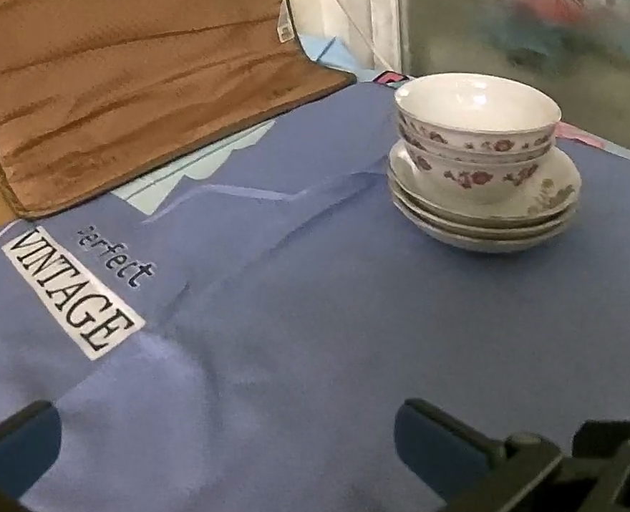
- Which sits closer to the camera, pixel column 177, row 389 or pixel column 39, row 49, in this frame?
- Pixel column 177, row 389
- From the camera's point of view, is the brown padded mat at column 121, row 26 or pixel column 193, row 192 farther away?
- The brown padded mat at column 121, row 26
